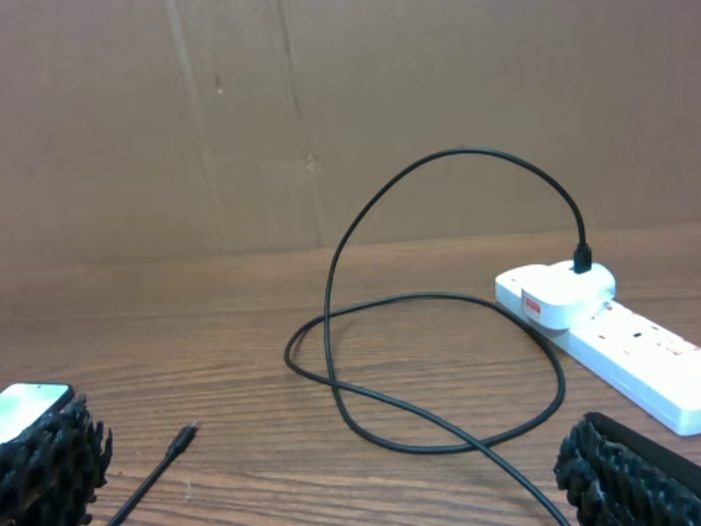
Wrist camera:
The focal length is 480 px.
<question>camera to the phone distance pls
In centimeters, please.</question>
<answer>Roughly 42.5 centimetres.</answer>
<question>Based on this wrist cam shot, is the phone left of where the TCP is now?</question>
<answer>yep</answer>
